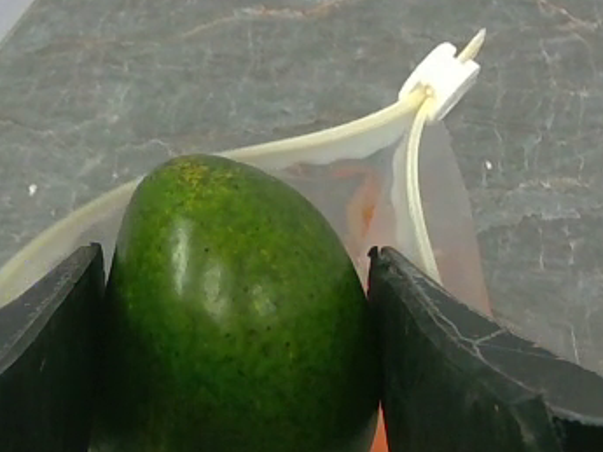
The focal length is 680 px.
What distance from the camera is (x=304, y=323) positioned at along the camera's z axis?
0.119 meters

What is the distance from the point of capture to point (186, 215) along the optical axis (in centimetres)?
12.1

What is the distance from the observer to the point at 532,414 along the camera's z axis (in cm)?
6.6

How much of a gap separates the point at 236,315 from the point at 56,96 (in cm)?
50.3

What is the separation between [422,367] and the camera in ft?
0.340

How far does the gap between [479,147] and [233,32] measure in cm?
23.0

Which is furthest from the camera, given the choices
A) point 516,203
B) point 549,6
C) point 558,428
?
point 549,6

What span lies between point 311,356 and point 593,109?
36.7 cm

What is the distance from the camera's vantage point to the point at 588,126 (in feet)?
1.382

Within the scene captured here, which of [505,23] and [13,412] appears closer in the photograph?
[13,412]

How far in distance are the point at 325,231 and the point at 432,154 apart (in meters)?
0.315

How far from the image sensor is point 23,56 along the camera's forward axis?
603mm

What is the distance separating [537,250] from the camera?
0.388 m

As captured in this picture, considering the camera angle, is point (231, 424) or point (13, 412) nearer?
point (13, 412)

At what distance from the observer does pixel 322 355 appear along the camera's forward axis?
12.0 cm

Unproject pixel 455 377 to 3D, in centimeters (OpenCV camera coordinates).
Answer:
(1.9, 1.9, 8.8)

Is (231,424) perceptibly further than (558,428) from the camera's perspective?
Yes

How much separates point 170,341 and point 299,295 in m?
0.023

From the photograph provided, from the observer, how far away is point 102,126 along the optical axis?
526mm

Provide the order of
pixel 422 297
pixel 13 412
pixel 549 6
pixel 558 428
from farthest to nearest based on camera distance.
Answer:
pixel 549 6 > pixel 422 297 > pixel 13 412 > pixel 558 428

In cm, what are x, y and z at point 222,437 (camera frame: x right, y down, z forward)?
(-1.3, 3.5, 11.4)

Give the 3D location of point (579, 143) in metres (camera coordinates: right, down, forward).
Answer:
(0.165, -0.049, 0.416)

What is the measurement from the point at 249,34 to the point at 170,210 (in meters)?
0.445
